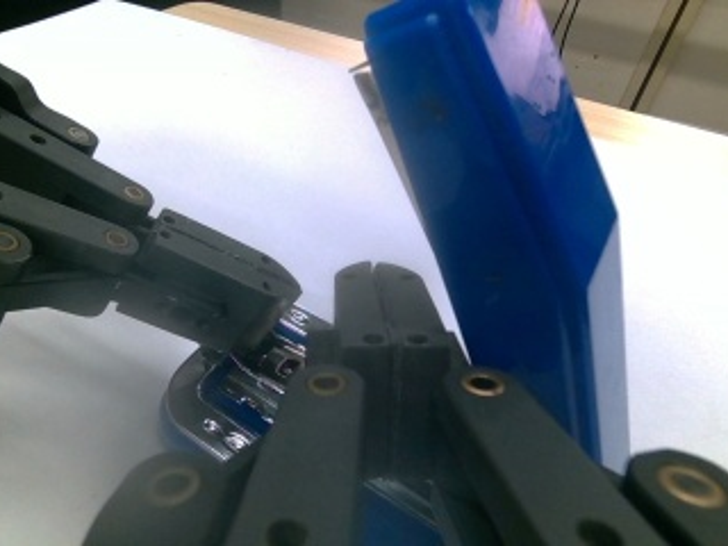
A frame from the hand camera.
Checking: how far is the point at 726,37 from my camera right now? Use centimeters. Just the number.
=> 114.6
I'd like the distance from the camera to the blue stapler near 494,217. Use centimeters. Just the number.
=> 6.8
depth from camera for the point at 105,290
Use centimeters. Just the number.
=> 10.4
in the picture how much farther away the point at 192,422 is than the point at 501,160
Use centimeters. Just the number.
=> 6.4
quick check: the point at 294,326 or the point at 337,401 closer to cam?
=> point at 337,401
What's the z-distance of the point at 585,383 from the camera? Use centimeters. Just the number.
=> 7.3
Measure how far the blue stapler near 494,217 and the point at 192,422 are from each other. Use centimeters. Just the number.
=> 10.0
